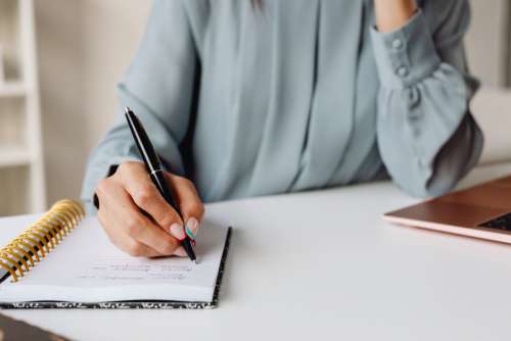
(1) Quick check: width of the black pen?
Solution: 1.0 cm.
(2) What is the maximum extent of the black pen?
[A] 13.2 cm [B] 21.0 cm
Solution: A
